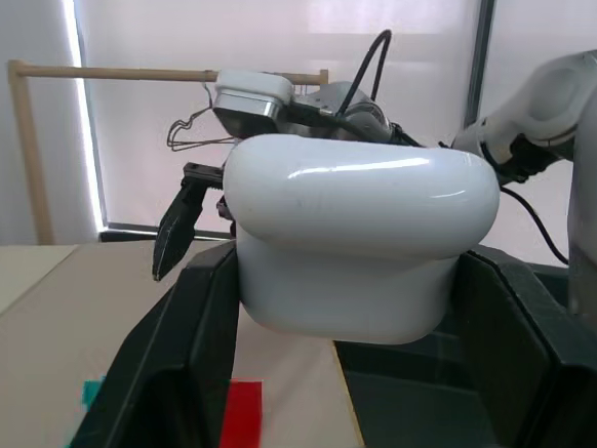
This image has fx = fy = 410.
The spot at pixel (533, 145) further away than the spot at pixel (219, 409)? Answer yes or no.
=> yes
i need the depth for the spot at pixel (463, 220)
Measure in cm.
=> 7.5
Which object lies further away from the lens, the spot at pixel (492, 301) or the spot at pixel (243, 415)?
=> spot at pixel (243, 415)
